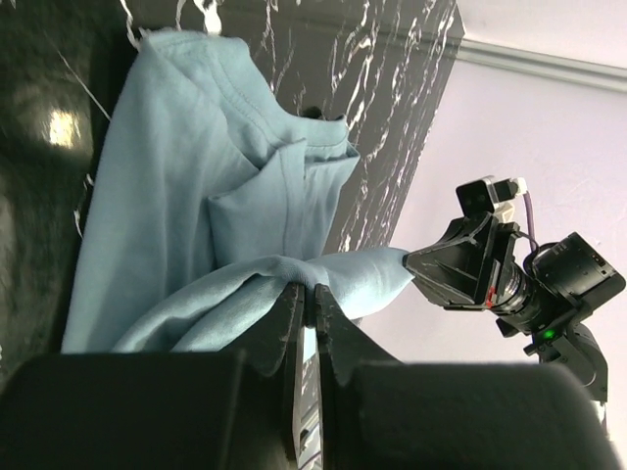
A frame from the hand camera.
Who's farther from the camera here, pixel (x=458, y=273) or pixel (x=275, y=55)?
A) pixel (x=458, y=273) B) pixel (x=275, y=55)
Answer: A
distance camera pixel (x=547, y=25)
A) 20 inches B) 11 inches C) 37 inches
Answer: A
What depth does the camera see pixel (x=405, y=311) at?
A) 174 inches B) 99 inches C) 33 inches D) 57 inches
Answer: C
